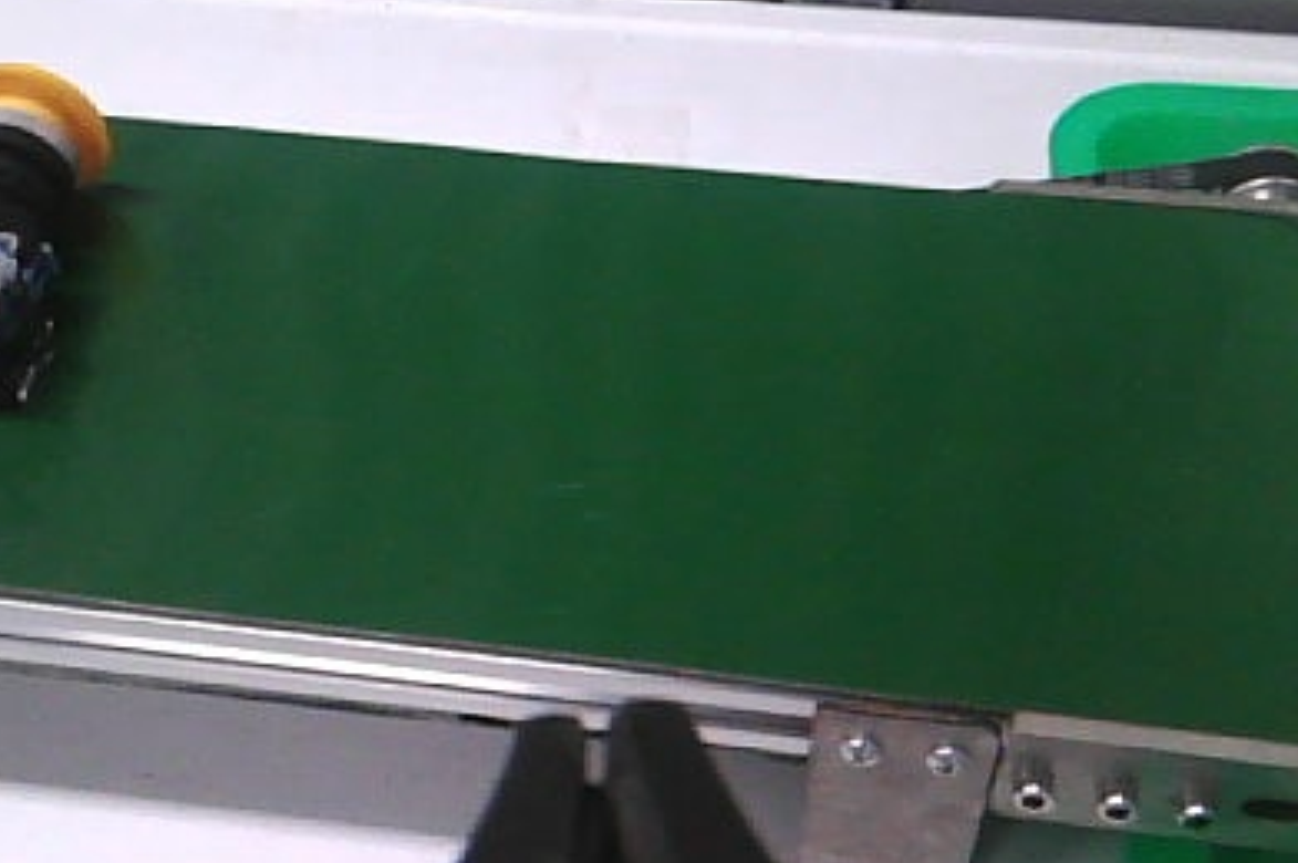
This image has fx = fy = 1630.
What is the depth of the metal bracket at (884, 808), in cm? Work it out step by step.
Physical size ≈ 3.3 cm
Opposite edges: (807, 798), (981, 821)
Size in the image = sqrt((981 - 807)^2 + (821 - 798)^2) = 176 px
Depth = focal length * physical size / size in the image = 1630 * 3.3 / 176 = 30.6 cm
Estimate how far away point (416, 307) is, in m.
0.365
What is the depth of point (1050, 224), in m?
0.384
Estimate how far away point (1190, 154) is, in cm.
48.2
